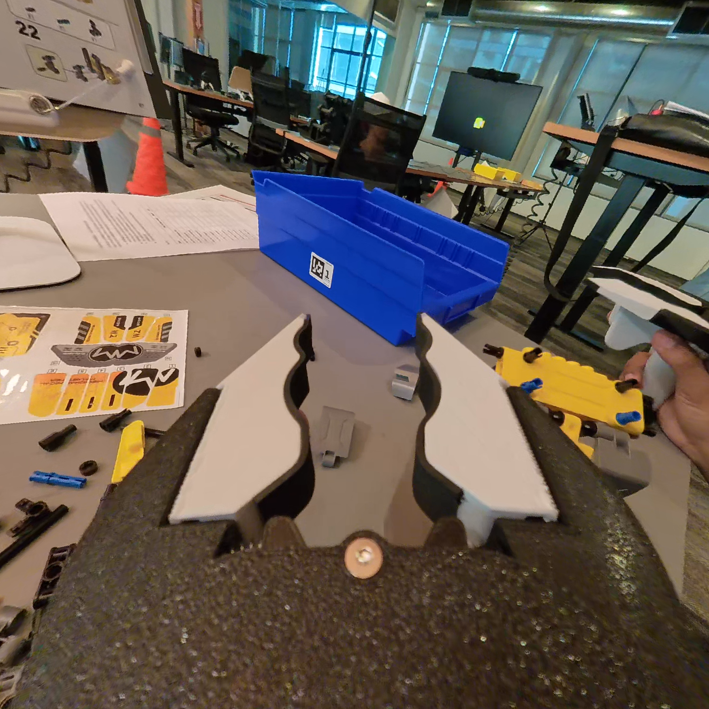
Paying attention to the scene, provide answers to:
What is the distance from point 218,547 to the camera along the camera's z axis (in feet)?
0.19

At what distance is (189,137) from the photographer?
188.38 inches

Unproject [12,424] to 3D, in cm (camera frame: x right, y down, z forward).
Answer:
(-19.9, 4.0, 19.9)

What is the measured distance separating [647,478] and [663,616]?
11.3 centimetres

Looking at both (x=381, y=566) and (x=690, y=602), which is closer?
(x=381, y=566)

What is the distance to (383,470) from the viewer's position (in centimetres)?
22.8

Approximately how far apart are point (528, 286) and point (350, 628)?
3.51 m

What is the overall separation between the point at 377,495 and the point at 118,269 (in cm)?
35.3

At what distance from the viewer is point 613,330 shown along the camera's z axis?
12.41 inches

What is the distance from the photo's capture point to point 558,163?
1.40 metres

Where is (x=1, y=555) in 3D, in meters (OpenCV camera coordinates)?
(-0.151, 0.086, 0.147)

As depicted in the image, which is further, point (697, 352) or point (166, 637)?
point (697, 352)

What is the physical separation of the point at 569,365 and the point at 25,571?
0.865 ft

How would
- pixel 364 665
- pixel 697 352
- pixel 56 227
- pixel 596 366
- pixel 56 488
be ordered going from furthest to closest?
1. pixel 596 366
2. pixel 56 227
3. pixel 697 352
4. pixel 56 488
5. pixel 364 665

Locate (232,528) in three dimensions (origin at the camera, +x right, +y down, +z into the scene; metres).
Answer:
(-0.023, 0.032, 0.062)

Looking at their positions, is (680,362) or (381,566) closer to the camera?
(381,566)

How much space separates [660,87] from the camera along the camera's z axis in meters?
4.49

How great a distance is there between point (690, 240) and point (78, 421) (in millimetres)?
6920

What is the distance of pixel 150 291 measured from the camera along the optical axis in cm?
33.7

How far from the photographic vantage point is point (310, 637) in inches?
1.75

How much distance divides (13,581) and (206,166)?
461.1 centimetres

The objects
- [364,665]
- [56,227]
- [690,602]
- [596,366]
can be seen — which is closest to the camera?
[364,665]

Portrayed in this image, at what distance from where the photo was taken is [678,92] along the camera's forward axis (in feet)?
14.29
